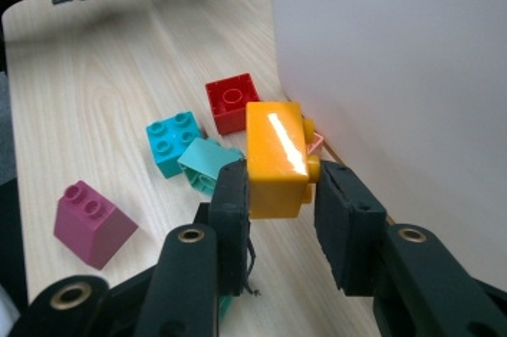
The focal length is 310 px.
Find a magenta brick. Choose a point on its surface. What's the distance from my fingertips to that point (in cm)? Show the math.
Where the fingertips would meet: pixel (279, 182), depth ~ 11.2 cm
Magenta brick: pixel (94, 227), depth ~ 15.6 cm
Ahead = object depth - fingertip depth = 15.6 - 11.2 = 4.4 cm
Right of the fingertips ~ -9.0 cm
Down from the fingertips ~ 2.5 cm
Straight-line distance = sqrt(ahead**2 + right**2 + down**2) = sqrt(4.4**2 + (-9.0)**2 + 2.5**2) = 10.3 cm
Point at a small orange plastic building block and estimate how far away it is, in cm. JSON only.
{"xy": [282, 168], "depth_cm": 9.8}
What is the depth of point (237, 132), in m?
0.21
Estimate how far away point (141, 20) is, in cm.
30.1
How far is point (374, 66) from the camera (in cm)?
11.4
